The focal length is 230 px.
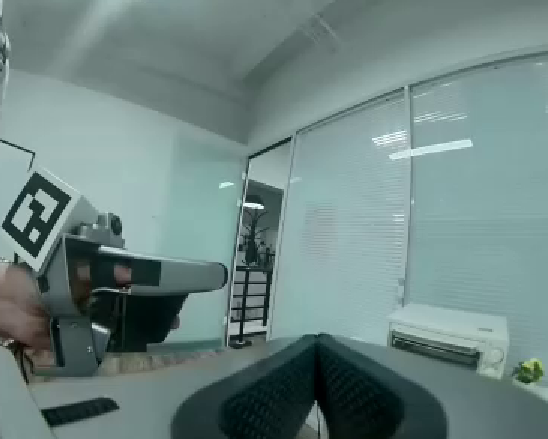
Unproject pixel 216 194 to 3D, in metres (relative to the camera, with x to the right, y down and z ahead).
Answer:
(-0.615, -0.266, 2.452)

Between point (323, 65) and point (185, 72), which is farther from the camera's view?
point (185, 72)

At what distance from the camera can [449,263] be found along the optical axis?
0.805 metres

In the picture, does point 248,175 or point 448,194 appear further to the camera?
point 248,175

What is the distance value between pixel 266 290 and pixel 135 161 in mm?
1907

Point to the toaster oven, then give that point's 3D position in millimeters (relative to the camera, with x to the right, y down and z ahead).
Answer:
(446, 337), at (497, 352, 498)

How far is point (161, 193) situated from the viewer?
213.9 centimetres

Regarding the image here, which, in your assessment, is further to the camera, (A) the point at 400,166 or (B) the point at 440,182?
(A) the point at 400,166

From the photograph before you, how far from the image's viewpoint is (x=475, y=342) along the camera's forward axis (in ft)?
1.423

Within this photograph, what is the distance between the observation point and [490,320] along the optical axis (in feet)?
1.609

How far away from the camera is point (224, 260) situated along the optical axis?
2438mm

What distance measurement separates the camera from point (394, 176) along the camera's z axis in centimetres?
112.2

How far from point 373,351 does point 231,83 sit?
3.148m

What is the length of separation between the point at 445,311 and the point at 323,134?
1.463 metres

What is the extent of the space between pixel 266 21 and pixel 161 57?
1.199 m

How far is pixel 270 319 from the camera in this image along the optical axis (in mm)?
1747

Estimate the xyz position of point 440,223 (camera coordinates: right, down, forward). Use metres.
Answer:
(0.762, 0.012, 0.871)

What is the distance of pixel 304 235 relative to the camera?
162.1 centimetres
